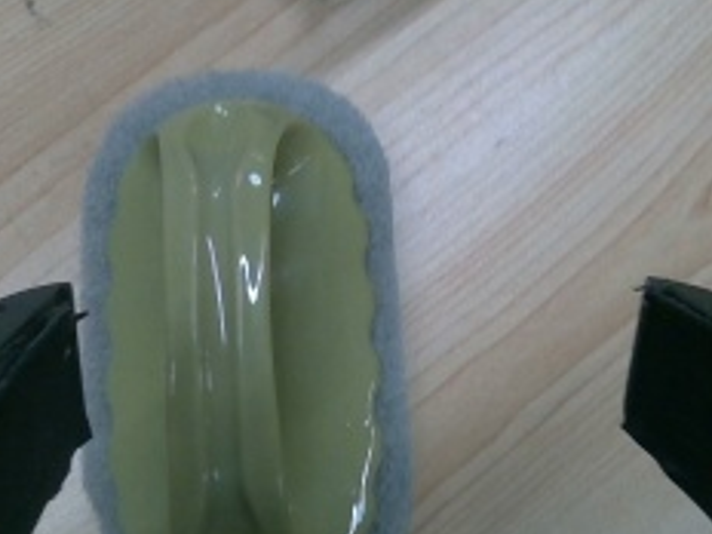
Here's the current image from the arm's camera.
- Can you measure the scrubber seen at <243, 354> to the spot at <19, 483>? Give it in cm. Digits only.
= 6.6
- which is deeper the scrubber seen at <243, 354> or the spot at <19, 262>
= spot at <19, 262>
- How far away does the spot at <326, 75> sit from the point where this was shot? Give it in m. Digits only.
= 0.199
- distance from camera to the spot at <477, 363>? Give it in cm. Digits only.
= 18.4
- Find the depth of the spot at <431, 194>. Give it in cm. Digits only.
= 19.3
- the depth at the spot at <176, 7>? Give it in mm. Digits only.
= 201
